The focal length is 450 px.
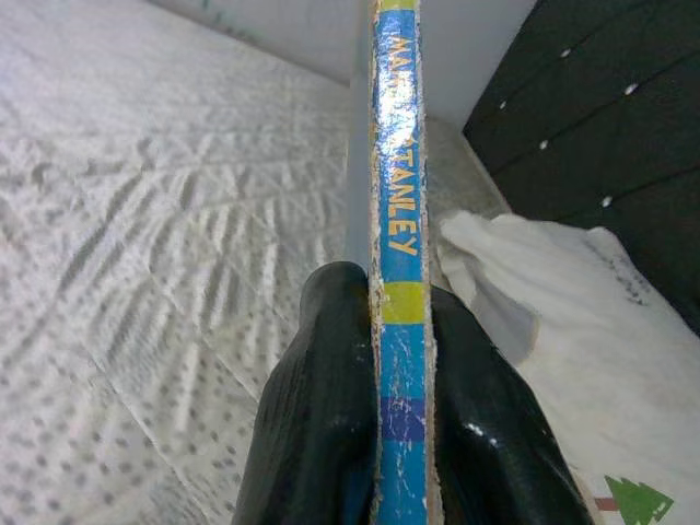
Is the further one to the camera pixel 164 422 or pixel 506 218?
pixel 506 218

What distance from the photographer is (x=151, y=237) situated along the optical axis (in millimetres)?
532

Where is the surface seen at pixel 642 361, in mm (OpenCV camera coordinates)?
(310, 107, 477)

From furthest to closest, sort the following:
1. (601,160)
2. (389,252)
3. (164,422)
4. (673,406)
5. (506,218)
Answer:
(601,160) > (506,218) > (673,406) > (164,422) > (389,252)

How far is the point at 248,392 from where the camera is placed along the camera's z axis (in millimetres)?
430

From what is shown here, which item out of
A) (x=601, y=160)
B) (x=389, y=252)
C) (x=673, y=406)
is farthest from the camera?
(x=601, y=160)

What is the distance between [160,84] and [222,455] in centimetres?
73.1

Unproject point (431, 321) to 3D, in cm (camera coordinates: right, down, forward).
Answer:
(1.3, 1.0, 7.5)

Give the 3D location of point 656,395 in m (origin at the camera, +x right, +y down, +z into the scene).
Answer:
(0.304, 0.133, 0.445)

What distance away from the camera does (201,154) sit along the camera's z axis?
715mm

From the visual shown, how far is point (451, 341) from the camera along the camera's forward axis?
0.07 meters

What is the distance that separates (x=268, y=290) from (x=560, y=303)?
361mm

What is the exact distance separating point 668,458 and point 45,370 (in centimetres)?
54.6

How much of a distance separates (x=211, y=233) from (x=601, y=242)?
1.924 ft

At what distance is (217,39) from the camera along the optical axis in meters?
1.16

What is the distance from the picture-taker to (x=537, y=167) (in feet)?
3.39

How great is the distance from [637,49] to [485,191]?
0.41 meters

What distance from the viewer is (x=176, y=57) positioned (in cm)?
96.5

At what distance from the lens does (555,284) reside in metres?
0.58

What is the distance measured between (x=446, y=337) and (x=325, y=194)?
0.73 metres

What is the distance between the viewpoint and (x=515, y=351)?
527 mm

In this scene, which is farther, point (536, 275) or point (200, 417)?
point (536, 275)

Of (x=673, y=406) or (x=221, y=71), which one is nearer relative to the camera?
(x=673, y=406)
